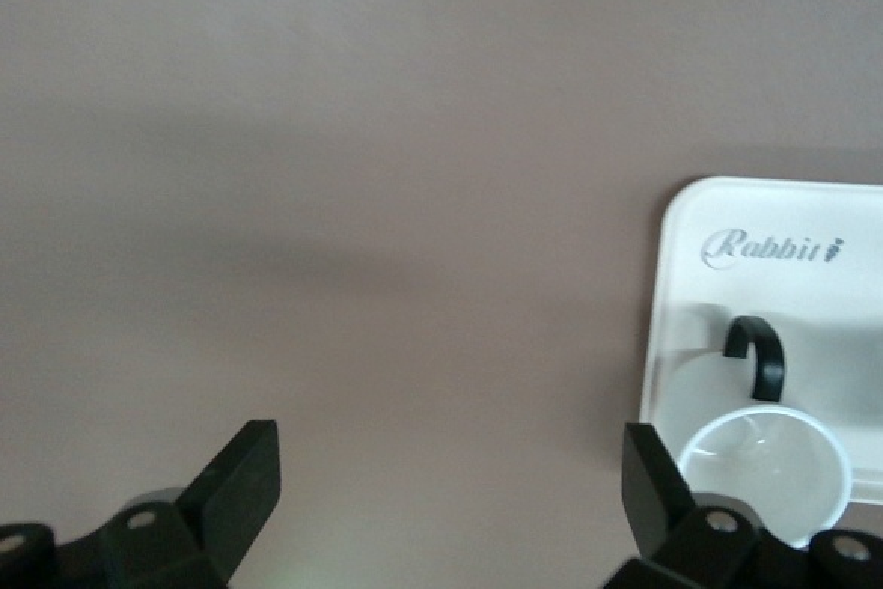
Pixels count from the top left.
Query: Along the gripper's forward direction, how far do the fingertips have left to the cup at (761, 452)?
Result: roughly 238 mm
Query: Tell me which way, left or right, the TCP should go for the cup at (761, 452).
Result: right
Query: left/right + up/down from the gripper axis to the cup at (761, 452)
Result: right by 204 mm, then down by 114 mm
